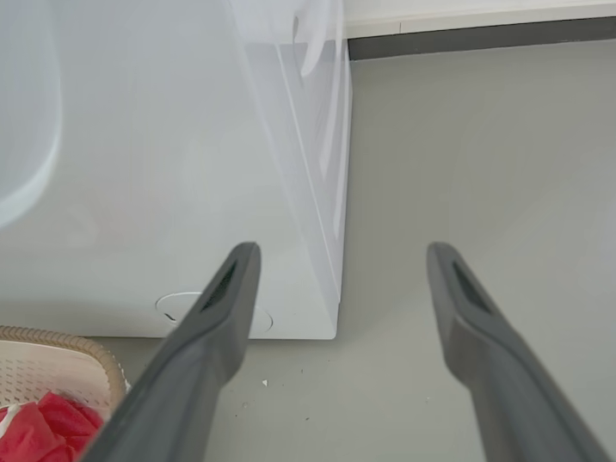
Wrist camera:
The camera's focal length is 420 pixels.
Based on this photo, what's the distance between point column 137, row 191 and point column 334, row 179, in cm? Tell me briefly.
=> It comes to 26.3 cm.
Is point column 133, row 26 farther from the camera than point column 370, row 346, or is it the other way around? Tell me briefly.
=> Point column 370, row 346 is further away.
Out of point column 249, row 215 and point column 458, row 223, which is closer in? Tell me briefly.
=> It's point column 249, row 215.
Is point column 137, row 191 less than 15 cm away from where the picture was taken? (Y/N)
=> N
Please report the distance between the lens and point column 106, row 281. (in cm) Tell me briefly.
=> Looks like 38.3 cm.
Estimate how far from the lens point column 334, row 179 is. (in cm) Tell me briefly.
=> Approximately 49.5 cm.
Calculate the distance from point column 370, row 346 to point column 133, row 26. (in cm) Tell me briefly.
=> I'd say 39.3 cm.
